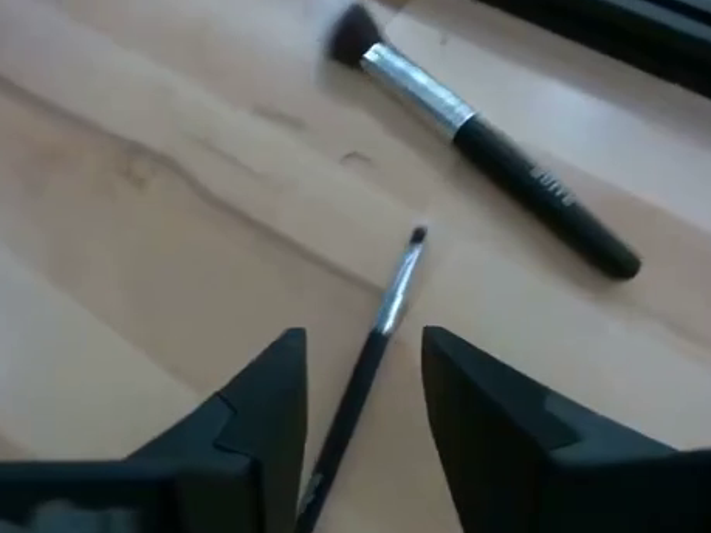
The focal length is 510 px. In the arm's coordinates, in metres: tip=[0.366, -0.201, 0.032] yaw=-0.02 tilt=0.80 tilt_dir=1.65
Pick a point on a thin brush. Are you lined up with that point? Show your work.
Thin brush: pixel (374, 349)
Spot straight below the gripper: (375, 388)
Gap right in the image: about 0.001 m
Gap up in the image: about 0.011 m
Image right, in the arm's axes = (cos(yaw), sin(yaw)) = (cos(-0.02), sin(-0.02)) = (1.000, -0.020)
Image up, in the arm's axes = (-sin(yaw), cos(yaw)) = (0.020, 1.000)
Move = gap right * image right + gap up * image up = 0.001 * (1.000, -0.020) + 0.011 * (0.020, 1.000) = (0.001, 0.011) m
Goal = tip + move = (0.366, -0.201) + (0.001, 0.011) = (0.367, -0.190) m
Distance to move = sqrt(0.001^2 + 0.011^2) = 0.011 m
Lined up (within 0.02 m)? 0.011 < 0.02, so yes
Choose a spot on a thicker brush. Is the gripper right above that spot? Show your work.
Thicker brush: pixel (499, 147)
Spot straight below the gripper: (375, 388)
Gap right in the image: about 0.043 m
Gap up in the image: about 0.076 m
Image right, in the arm's axes = (cos(yaw), sin(yaw)) = (cos(-0.02), sin(-0.02)) = (1.000, -0.020)
Image up, in the arm's axes = (-sin(yaw), cos(yaw)) = (0.020, 1.000)
Move = gap right * image right + gap up * image up = 0.043 * (1.000, -0.020) + 0.076 * (0.020, 1.000) = (0.045, 0.075) m
Goal = tip + move = (0.366, -0.201) + (0.045, 0.075) = (0.411, -0.126) m
Distance to move = sqrt(0.045^2 + 0.075^2) = 0.087 m
Lined up (within 0.02 m)? 0.087 >= 0.02, so no
